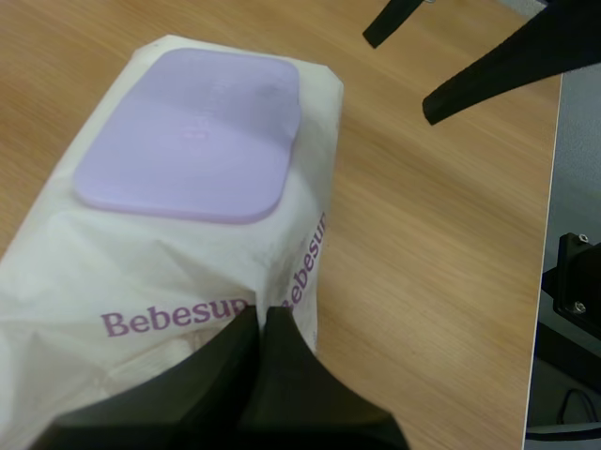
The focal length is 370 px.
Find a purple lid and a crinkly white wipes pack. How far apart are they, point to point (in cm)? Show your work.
Purple lid: at (194, 145), depth ≈ 14.1 cm
Crinkly white wipes pack: at (111, 295), depth ≈ 11.7 cm
Gap in the image plane ≈ 5.7 cm
Depth gap = 14.1 - 11.7 = 2.4 cm
Total distance = sqrt(gap in the image plane^2 + depth gap^2) = sqrt(5.7^2 + 2.4^2) = 6.2 cm
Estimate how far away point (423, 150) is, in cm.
30.9
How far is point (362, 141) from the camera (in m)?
0.29
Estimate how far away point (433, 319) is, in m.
0.23
